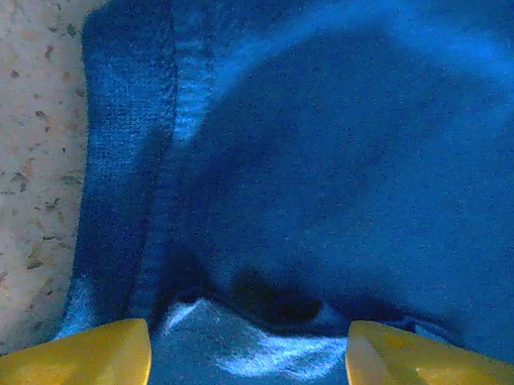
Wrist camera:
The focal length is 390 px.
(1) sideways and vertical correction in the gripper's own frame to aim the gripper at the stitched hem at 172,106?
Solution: 0.6 inches to the left, 2.1 inches up
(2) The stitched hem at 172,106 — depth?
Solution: 3.1 inches
